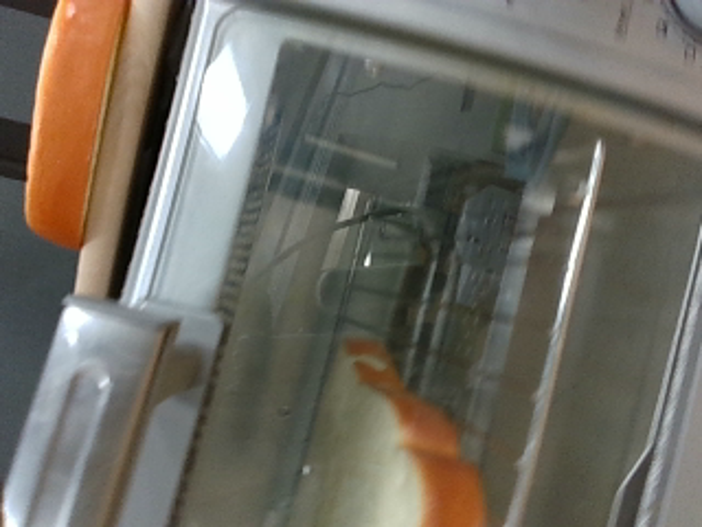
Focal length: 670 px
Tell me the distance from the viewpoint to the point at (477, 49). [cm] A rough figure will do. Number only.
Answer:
18
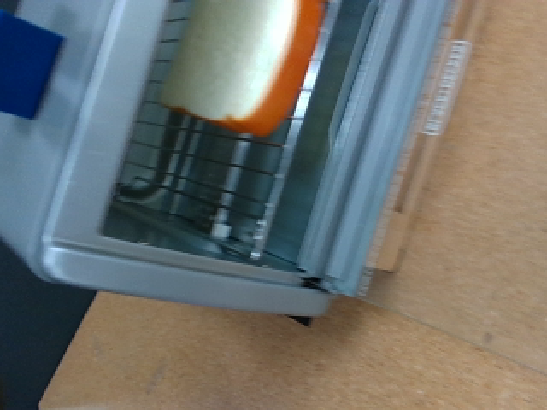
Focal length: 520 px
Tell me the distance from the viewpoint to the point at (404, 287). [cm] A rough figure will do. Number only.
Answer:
39
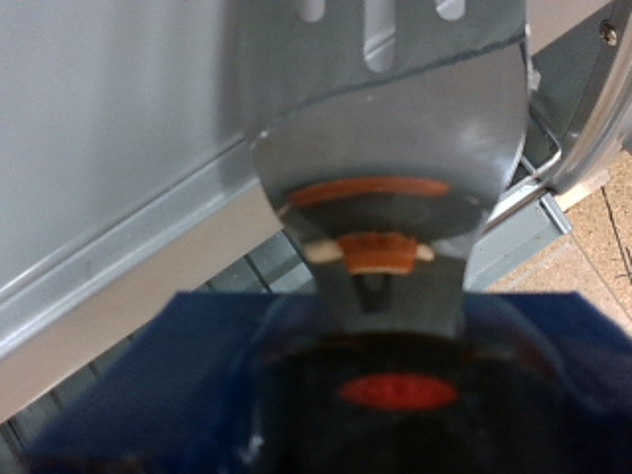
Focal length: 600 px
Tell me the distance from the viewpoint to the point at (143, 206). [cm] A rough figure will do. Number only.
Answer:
13
